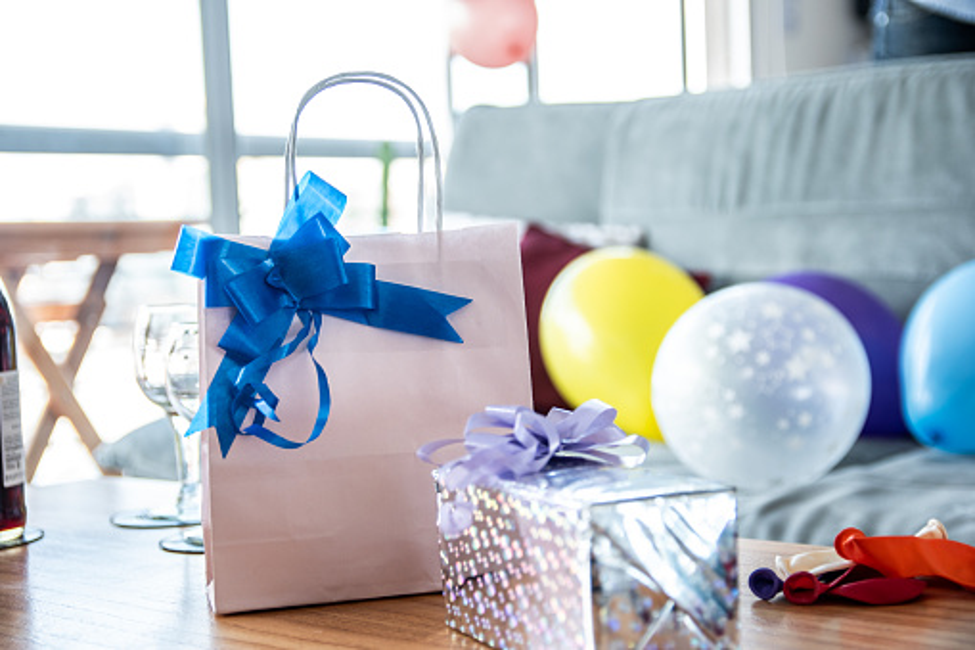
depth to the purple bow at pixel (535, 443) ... 40.9 inches.
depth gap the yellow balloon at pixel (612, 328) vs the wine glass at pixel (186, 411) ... 36.8 inches.
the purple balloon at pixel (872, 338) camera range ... 87.8 inches.
